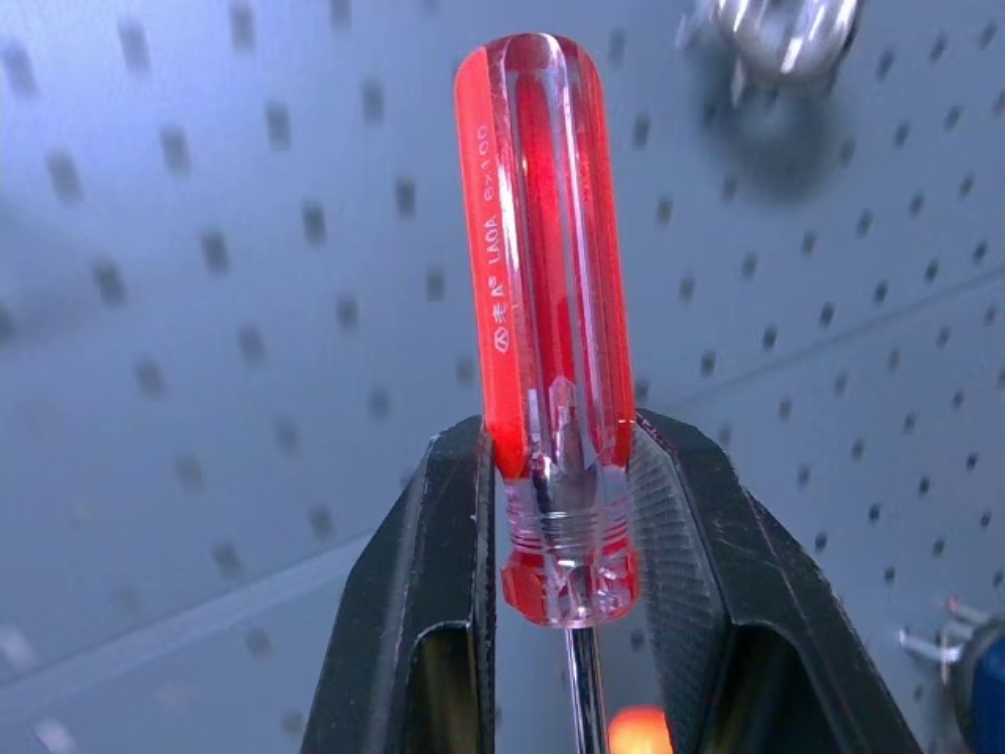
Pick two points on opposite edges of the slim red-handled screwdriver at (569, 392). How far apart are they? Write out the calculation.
Actual size ≈ 2.3 cm
Endpoints: (483, 401), (630, 387)
Apparent size = sqrt((630 - 483)^2 + (401 - 387)^2) = 148 px
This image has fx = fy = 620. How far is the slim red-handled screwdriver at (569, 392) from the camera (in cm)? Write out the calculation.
Depth = focal length * actual size / apparent size = 620 * 2.3 / 148 = 9.6 cm
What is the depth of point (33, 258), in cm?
13.8
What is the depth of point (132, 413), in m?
0.150
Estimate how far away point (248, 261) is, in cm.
15.4
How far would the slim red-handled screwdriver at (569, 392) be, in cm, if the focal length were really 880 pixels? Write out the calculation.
Depth = focal length * actual size / apparent size = 880 * 2.3 / 148 = 13.7 cm
